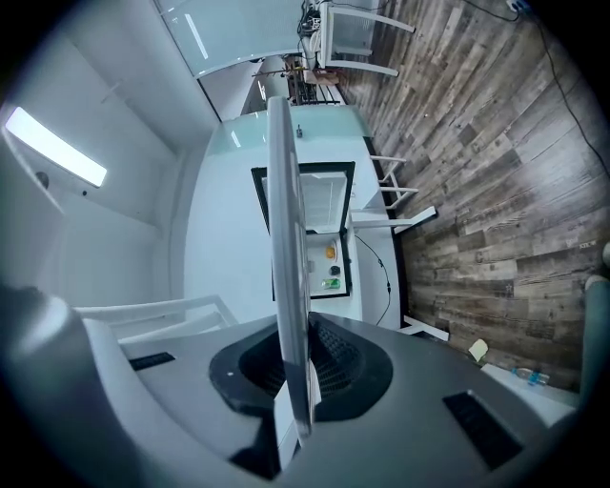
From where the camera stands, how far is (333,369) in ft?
0.236

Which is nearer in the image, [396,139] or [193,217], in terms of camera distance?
[396,139]

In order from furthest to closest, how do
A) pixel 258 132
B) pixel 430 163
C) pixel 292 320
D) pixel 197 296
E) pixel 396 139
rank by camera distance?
pixel 258 132, pixel 197 296, pixel 396 139, pixel 430 163, pixel 292 320

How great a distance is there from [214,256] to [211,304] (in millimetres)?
524

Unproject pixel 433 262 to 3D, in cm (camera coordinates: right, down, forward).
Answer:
(102.9, 15.8, 92.5)

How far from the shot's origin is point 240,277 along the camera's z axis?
1.369 metres

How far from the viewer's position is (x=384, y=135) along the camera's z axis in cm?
133.9

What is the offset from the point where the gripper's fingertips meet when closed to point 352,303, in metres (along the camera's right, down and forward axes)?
(0.295, 0.320, 0.713)

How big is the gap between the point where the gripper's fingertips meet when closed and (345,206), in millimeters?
676

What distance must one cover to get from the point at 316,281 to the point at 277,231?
1010 millimetres

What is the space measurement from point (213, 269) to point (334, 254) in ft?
4.204

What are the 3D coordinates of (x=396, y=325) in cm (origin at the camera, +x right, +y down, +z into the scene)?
(90.9, 82.8, 118.2)

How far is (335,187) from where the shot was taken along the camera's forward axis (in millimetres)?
617

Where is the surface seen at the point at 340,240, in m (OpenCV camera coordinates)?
(0.221, -0.014, 0.876)

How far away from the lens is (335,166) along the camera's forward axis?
56.1cm

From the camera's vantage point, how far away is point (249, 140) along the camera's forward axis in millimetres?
1778

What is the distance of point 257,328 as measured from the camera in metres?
0.077

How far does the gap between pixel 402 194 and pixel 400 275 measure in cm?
81.0

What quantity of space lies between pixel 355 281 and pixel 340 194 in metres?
0.469

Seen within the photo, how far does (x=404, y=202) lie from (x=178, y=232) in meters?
2.699

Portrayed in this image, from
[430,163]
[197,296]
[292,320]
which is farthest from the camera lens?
[197,296]

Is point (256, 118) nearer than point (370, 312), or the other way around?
point (370, 312)

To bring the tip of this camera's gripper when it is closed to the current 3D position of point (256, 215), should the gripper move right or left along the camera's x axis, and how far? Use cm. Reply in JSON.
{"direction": "left", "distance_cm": 51.6}

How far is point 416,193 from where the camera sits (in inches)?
41.25

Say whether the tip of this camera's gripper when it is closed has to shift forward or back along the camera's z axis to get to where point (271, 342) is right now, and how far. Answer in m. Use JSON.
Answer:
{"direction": "back", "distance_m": 0.035}

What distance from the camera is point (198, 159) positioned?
1784mm

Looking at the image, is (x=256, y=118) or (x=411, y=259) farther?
(x=256, y=118)
